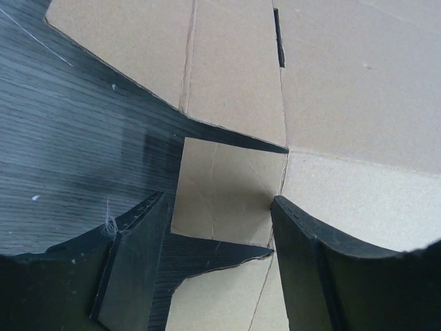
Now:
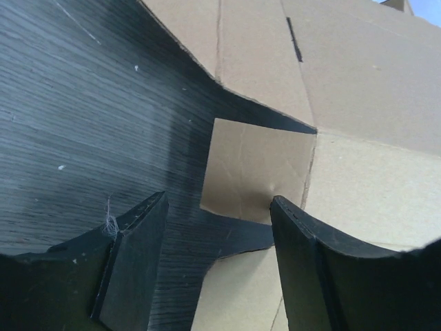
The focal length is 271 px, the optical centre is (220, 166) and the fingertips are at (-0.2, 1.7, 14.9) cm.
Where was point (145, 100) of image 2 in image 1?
[124, 119]
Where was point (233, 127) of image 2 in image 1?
[204, 147]
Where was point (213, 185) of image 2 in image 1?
[185, 208]
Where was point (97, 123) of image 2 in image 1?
[72, 149]
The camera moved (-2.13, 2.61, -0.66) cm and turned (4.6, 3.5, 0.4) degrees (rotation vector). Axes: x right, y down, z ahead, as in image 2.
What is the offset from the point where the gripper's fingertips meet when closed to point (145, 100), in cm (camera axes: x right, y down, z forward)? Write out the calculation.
Same point in image 1: (124, 119)
Lens distortion: small
Without the rotation = (124, 119) rotated by (-4.6, -3.5, -0.4) degrees = (106, 141)
Shift in y = 141 − 100 = 41 px
Pixels from centre = 141 − 166 = -25 px
Depth = (focal length × move down − pixels from centre × move ahead) ÷ shift = (271 × 2.61 − (-25) × (-0.66)) ÷ 41 = (707.31 − 16.5) ÷ 41 = 690.81 ÷ 41 = 16.8 cm
Right of the camera = (x − centre x) × depth ÷ focal length = (145 − 220) × 16.8 ÷ 271 = -4.6 cm
Down from the camera = (y − centre y) × depth ÷ focal length = (100 − 166) × 16.8 ÷ 271 = -4.1 cm
From the fingertips = (right, down, depth) − fingertips = (-4.6, -4.1, 16.8) − (-0.2, 1.7, 14.9) = (-4.4, -5.8, 1.9) cm
Between the fingers? no
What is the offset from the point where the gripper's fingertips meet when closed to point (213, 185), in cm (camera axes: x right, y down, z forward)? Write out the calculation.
Same point in image 1: (185, 208)
Lens distortion: small
Without the rotation = (185, 208) rotated by (-4.6, -3.5, -0.4) degrees = (168, 231)
Shift in y = 231 − 185 = 46 px
Pixels from centre = 231 − 166 = 65 px
Depth = (focal length × move down − pixels from centre × move ahead) ÷ shift = (271 × 2.61 − 65 × (-0.66)) ÷ 46 = (707.31 − (-42.9)) ÷ 46 = 750.21 ÷ 46 = 16.3 cm
Right of the camera = (x − centre x) × depth ÷ focal length = (213 − 220) × 16.3 ÷ 271 = -0.4 cm
Down from the camera = (y − centre y) × depth ÷ focal length = (185 − 166) × 16.3 ÷ 271 = 1.1 cm
From the fingertips = (right, down, depth) − fingertips = (-0.4, 1.1, 16.3) − (-0.2, 1.7, 14.9) = (-0.2, -0.6, 1.4) cm
Between the fingers? maybe
